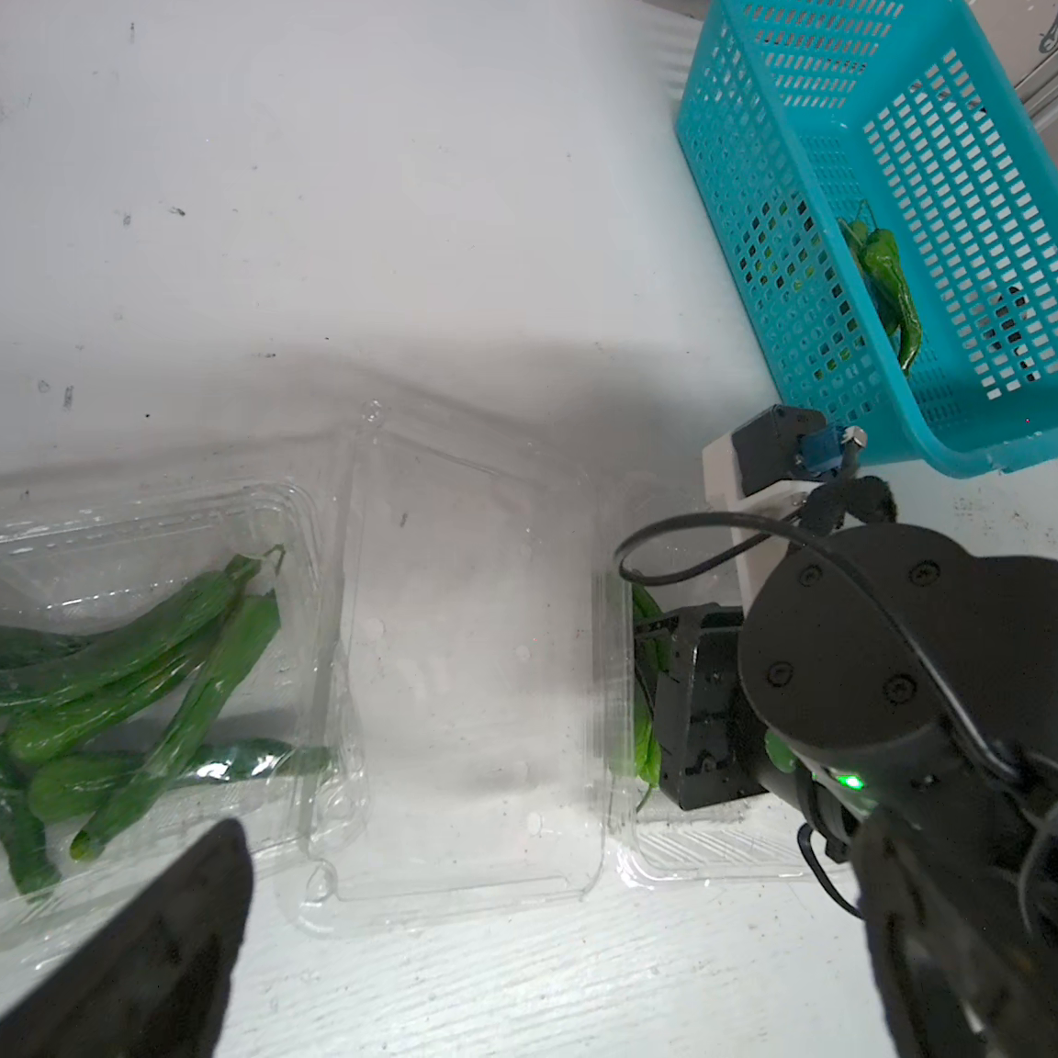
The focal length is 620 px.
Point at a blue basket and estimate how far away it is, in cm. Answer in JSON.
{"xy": [853, 106], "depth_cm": 53.6}
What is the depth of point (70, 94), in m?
0.322
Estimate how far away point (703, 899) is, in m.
0.314
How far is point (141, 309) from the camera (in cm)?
30.3
